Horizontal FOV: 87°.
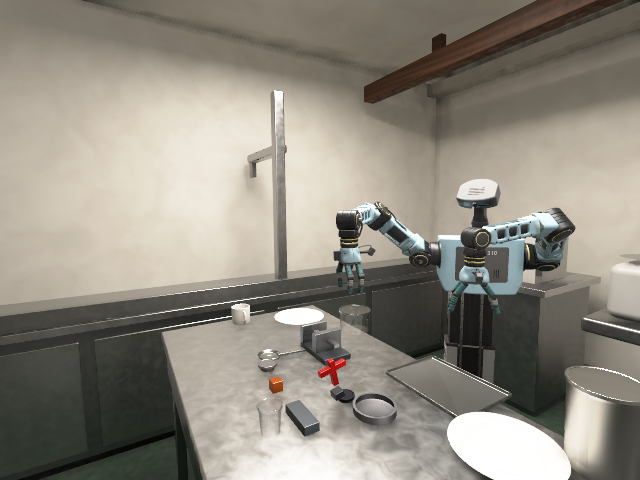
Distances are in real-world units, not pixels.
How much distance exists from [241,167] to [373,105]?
5.765ft

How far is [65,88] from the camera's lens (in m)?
2.480

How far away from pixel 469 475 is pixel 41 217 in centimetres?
301.7

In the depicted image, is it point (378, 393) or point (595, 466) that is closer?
point (595, 466)

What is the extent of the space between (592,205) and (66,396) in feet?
13.789

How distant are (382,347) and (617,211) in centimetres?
268.0

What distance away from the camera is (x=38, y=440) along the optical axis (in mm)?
1910

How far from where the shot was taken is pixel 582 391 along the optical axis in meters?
0.778

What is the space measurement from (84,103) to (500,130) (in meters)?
3.911

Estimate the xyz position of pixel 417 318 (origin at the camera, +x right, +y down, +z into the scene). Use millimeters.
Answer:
(975, 785, 3366)

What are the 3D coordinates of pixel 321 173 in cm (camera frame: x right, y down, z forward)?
(1.6, -71.5, 361.7)

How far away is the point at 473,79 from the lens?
3718 mm

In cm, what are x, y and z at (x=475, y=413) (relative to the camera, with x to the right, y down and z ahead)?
(46.8, 52.2, 101.2)

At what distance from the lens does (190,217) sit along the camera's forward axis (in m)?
2.991

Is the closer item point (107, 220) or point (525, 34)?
point (525, 34)

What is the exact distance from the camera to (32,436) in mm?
1894

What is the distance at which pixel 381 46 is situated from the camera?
3254 millimetres

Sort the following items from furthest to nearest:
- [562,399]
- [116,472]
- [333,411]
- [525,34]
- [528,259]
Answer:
[562,399] → [525,34] → [116,472] → [528,259] → [333,411]

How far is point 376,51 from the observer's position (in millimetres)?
3360

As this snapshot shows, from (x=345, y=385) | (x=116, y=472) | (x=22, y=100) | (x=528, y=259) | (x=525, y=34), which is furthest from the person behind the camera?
(x=22, y=100)

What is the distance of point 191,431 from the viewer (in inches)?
38.24

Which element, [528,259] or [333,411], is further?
[528,259]

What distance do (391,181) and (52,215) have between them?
10.922 ft
